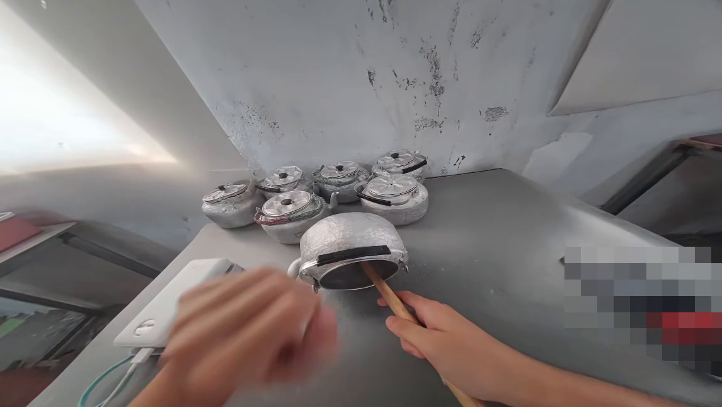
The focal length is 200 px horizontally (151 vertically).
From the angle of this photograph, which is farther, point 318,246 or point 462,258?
point 462,258

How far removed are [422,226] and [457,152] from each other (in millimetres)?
368

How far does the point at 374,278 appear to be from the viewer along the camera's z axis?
0.280 m

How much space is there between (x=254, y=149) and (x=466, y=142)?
598mm

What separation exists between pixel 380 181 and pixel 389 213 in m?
0.092

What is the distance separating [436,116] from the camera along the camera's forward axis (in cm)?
50.2

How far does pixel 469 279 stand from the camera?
11.67 inches

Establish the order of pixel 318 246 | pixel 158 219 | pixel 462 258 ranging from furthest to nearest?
pixel 158 219
pixel 462 258
pixel 318 246

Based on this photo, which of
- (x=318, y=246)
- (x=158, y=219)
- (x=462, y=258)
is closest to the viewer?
(x=318, y=246)

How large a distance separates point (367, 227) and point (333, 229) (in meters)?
0.043

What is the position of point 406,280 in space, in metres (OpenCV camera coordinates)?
(0.072, 0.163, 0.311)

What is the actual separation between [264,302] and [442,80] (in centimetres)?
60.0

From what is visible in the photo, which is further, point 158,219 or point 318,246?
point 158,219

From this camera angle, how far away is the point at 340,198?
0.499 meters

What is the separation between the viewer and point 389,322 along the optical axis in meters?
0.218

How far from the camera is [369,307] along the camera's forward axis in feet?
0.945

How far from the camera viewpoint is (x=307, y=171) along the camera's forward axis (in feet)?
2.026

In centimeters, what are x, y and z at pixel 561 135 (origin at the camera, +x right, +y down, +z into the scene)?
(58.6, -26.3, 55.9)

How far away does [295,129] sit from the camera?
20.32 inches

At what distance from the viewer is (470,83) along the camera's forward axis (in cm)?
44.5

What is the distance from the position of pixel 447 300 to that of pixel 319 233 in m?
0.220

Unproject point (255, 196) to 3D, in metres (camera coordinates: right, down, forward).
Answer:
(-0.269, -0.024, 0.523)
